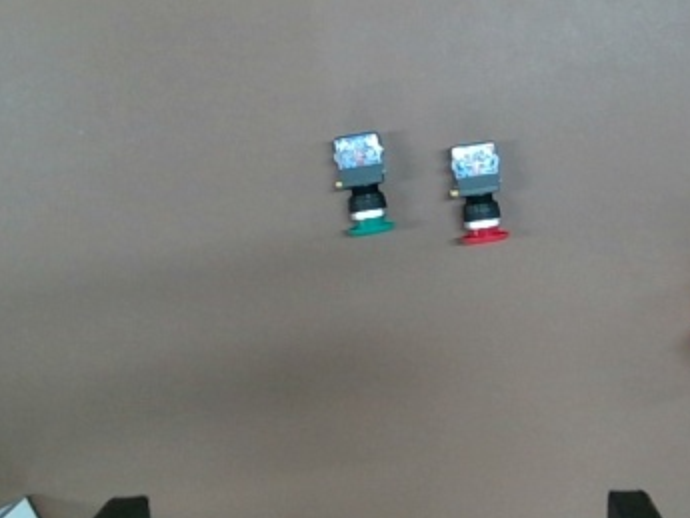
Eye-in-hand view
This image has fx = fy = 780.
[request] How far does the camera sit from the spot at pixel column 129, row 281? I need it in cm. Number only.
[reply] 66.1
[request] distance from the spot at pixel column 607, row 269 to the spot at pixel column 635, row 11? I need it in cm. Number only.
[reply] 20.4
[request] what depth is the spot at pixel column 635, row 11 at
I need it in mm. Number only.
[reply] 567
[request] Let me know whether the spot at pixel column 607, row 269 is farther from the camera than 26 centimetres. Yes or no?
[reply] Yes
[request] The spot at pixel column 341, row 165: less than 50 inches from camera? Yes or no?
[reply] Yes
